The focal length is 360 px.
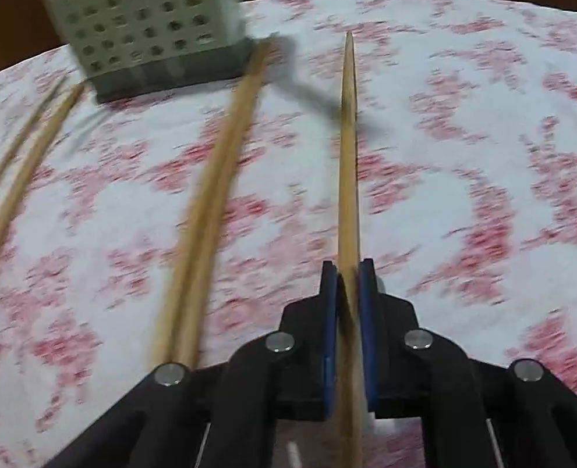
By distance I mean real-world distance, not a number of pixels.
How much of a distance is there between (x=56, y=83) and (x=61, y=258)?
0.762 feet

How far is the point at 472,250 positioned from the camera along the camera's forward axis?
0.13 m

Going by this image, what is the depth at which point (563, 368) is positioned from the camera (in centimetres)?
9.5

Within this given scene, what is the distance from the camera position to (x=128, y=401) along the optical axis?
63mm

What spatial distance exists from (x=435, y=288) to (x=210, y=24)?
194 mm

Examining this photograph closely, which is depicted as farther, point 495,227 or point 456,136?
point 456,136

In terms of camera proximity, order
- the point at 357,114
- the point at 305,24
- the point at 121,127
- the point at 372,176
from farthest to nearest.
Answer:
1. the point at 305,24
2. the point at 121,127
3. the point at 357,114
4. the point at 372,176

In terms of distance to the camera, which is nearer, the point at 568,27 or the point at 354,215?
the point at 354,215

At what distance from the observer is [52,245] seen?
170mm

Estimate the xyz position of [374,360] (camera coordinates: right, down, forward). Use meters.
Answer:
(0.018, 0.029, 0.075)

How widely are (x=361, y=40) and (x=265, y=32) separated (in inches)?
3.15

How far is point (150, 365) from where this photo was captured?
0.13 meters

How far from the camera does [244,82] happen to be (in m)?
0.21

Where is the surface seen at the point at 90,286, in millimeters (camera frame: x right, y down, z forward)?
(-95, 28, 152)

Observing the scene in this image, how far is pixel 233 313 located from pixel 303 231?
45 mm

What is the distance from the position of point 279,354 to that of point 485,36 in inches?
10.81

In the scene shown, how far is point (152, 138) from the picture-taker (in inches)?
7.95

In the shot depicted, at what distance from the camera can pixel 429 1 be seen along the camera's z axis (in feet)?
0.84

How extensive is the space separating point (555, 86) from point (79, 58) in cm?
34.2

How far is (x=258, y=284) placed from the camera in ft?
0.46

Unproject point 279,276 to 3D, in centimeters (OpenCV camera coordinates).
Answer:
(-0.4, 1.7, 14.0)

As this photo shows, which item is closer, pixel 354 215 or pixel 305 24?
pixel 354 215

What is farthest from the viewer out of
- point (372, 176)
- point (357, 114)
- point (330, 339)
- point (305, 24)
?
point (305, 24)
